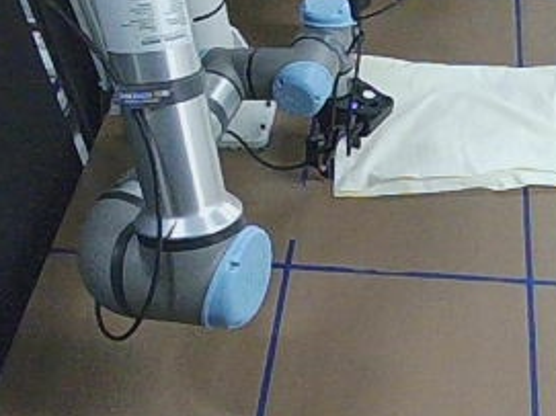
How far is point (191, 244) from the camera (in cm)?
78.0
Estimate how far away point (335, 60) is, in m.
1.10
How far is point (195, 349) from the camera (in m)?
1.16
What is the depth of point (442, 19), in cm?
163.7
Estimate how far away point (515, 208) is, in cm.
132.7
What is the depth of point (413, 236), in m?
1.28
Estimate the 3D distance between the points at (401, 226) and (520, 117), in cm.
34.4
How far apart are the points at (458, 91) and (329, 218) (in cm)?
40.3
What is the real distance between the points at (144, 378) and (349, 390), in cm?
30.7
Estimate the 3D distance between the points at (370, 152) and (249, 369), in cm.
47.7
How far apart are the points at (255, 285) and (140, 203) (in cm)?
18.4
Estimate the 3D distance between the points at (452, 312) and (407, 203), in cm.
24.0
